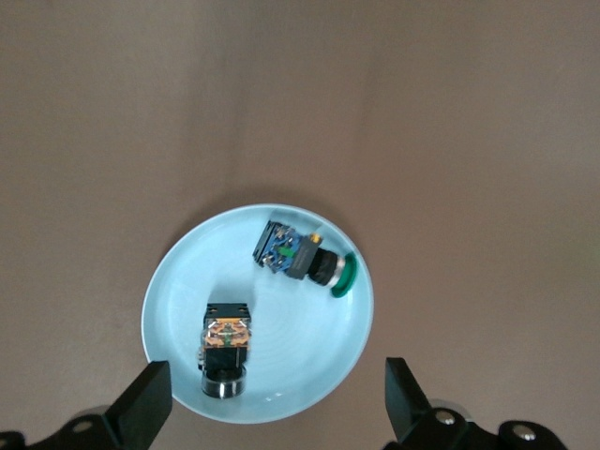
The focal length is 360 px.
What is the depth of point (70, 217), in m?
0.259
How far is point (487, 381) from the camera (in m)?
0.393
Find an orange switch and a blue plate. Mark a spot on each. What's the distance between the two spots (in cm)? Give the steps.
Orange switch: at (225, 349), depth ≈ 26.8 cm
Blue plate: at (169, 291), depth ≈ 28.3 cm
Offset in the image plane ≈ 6.2 cm
Depth offset = 28.3 − 26.8 = 1.5 cm
Total distance = √(offset in the image plane² + depth offset²) = √(6.2² + 1.5²) = 6.4 cm
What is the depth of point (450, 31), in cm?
30.6
